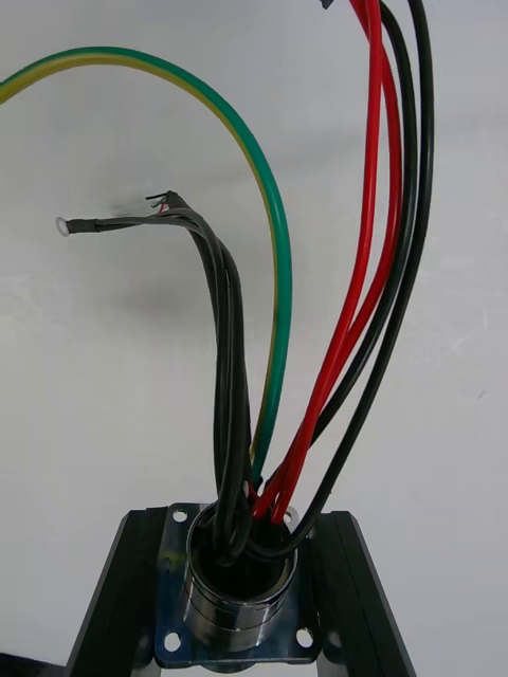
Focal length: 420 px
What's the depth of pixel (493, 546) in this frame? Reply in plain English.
I'd estimate 23.4 centimetres.
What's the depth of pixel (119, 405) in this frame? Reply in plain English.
I'd estimate 25.9 centimetres.
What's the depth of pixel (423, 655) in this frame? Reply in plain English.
I'd estimate 26.5 centimetres.
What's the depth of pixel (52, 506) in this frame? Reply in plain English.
I'd estimate 29.4 centimetres.
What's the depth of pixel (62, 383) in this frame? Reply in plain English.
I'd estimate 26.2 centimetres.
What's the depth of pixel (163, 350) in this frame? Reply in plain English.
I'd estimate 24.2 centimetres.
